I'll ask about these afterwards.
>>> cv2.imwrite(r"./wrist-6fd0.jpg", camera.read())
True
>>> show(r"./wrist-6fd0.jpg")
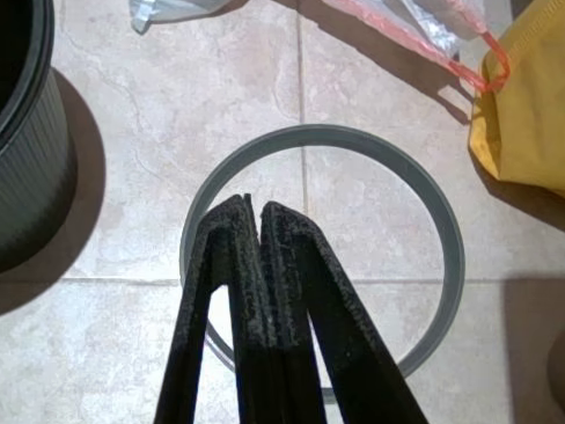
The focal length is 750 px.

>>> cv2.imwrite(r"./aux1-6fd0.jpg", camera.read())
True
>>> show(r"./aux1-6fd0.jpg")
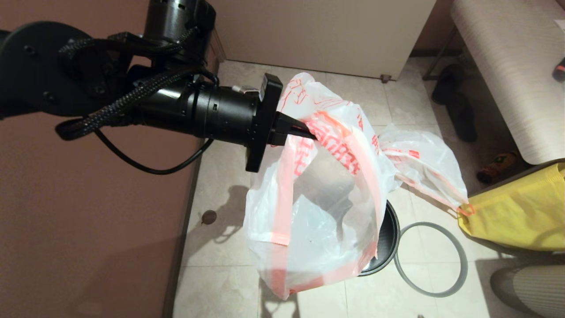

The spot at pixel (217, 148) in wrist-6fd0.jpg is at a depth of 69.6 cm.
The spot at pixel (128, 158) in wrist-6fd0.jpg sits 68.6 cm from the camera.
